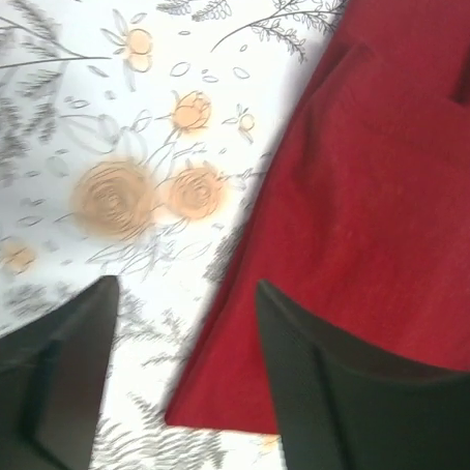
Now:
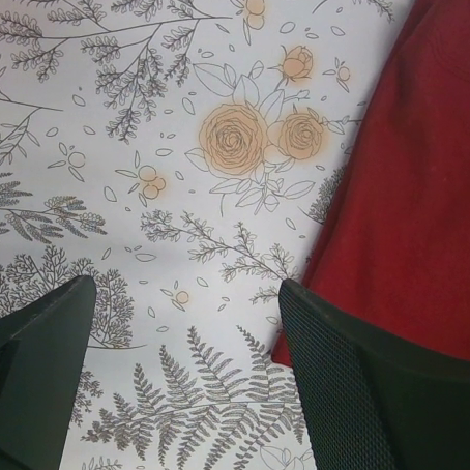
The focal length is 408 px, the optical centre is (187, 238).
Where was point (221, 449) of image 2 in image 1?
out of view
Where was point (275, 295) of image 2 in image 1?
[167, 357]
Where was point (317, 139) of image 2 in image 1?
[214, 196]
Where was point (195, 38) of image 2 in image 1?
[62, 84]
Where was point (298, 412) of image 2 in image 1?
[195, 459]
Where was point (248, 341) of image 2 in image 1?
[139, 403]
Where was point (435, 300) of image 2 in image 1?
hidden
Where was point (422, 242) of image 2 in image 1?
[323, 298]
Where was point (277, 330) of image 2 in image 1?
[171, 390]
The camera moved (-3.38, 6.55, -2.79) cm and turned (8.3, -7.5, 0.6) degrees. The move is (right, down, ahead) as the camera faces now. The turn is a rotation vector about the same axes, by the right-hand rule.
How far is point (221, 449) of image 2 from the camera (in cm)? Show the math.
Match in image 1: out of view, so can't triangulate
Estimated depth: about 25.2 cm
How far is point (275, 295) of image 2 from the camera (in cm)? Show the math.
Match in image 1: (167, 357)
Lens distortion: small
Without the rotation = (167, 357) rotated by (-8.3, 7.5, -0.6) degrees = (223, 425)
Parallax in y = 425 - 295 = 130 px
Pixels from centre = 425 - 238 = 187 px
Depth = (focal length * move down - pixels from centre * move ahead) / parallax = (408 * 6.55 - 187 * (-2.79)) / 130 = (2672.4 - (-521.73)) / 130 = 3194.13 / 130 = 24.6 cm
